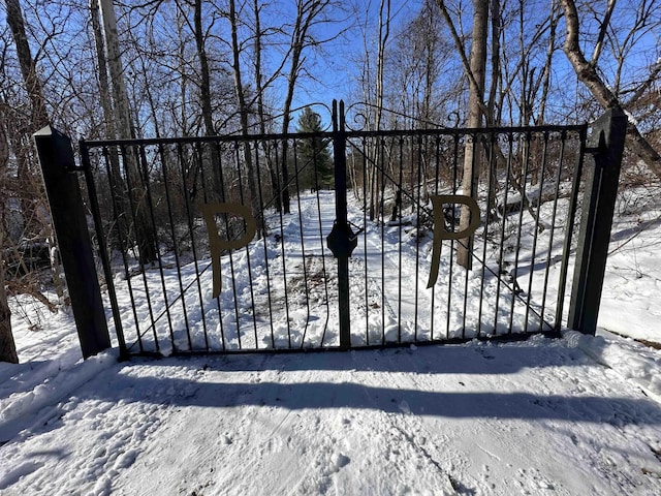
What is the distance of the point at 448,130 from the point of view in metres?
2.21

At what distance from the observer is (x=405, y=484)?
58.5 inches

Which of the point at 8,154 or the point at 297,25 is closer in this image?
the point at 8,154

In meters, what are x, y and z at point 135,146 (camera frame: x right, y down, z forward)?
(-1.45, -0.76, 2.35)

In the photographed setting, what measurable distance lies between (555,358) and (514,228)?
5761 mm

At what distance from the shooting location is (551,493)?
1.43 m

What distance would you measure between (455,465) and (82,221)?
9.69 feet

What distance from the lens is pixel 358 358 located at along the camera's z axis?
2.54m

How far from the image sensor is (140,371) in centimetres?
244

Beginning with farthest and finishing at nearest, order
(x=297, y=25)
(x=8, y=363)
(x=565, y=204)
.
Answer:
(x=297, y=25) > (x=565, y=204) > (x=8, y=363)

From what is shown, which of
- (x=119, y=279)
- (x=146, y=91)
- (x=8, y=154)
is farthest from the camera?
(x=146, y=91)

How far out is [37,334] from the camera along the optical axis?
349 cm

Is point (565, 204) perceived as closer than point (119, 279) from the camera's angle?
No

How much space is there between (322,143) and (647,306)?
4033mm

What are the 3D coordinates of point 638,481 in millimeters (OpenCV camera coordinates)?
(1444, 1091, 1477)

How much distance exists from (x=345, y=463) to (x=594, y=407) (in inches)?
61.8

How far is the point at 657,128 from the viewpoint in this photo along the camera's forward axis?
5.20 m

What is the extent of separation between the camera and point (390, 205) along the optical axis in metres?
14.8

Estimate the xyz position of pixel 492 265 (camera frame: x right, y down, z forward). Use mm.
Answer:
(2979, 314, 5809)

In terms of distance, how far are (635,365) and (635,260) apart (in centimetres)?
364

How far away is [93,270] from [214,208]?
1.11 meters

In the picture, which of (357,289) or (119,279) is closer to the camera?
(357,289)

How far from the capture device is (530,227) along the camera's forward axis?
7629 millimetres
